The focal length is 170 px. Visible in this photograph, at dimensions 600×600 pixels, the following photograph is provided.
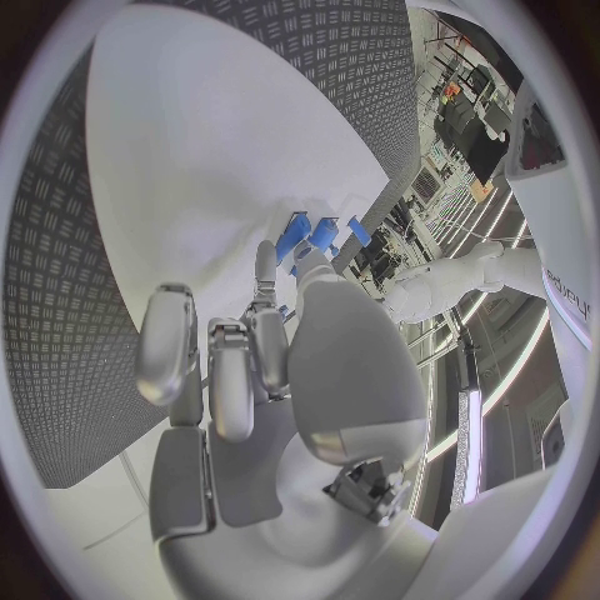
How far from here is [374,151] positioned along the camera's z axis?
154 mm

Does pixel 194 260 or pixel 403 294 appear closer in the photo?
pixel 194 260

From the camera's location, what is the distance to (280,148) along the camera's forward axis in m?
0.081

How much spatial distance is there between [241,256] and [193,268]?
1.68 inches

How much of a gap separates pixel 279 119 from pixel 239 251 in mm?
81

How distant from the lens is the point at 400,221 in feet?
2.136

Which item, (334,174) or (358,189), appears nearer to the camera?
(334,174)

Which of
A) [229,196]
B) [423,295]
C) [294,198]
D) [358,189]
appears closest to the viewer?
[229,196]

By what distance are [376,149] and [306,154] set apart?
0.398ft

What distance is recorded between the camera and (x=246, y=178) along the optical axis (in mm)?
82

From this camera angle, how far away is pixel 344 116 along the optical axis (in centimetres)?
9.0

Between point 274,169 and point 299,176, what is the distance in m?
0.027

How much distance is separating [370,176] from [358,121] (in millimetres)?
111

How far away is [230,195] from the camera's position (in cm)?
8.3

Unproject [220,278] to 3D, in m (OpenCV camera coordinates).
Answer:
(-0.060, -0.014, 0.131)

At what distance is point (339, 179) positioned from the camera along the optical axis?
15.0 cm

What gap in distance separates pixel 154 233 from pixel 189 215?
0.74 inches

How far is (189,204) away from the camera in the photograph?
0.067 meters

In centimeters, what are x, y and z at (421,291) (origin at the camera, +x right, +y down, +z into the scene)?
(29.8, -1.3, 32.7)

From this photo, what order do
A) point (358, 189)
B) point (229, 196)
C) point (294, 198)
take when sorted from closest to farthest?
point (229, 196)
point (294, 198)
point (358, 189)

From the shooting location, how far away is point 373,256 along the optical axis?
1.743 m

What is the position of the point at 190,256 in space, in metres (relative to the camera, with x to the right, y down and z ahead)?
(-0.063, -0.021, 0.091)

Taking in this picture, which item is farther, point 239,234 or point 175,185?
point 239,234
